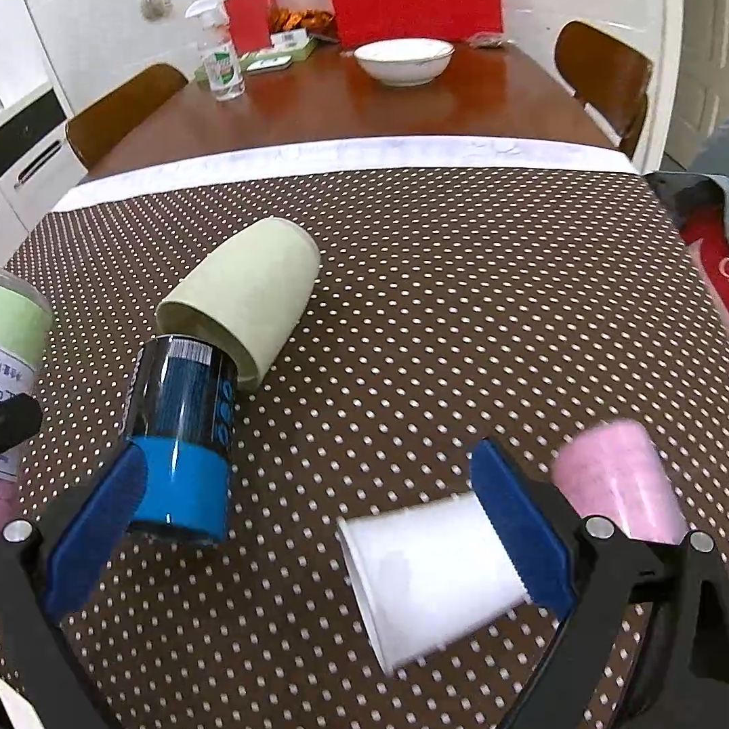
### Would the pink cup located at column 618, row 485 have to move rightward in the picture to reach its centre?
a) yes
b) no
b

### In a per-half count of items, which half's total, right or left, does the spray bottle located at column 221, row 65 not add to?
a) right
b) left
a

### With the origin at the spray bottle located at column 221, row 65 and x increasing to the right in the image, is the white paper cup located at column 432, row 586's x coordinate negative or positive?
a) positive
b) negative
a

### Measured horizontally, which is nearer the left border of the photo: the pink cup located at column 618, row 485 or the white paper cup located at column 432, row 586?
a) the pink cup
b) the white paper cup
b

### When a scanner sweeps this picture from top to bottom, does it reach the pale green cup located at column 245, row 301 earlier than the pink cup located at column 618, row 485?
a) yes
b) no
a

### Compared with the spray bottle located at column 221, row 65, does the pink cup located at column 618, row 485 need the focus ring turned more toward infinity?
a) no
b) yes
a

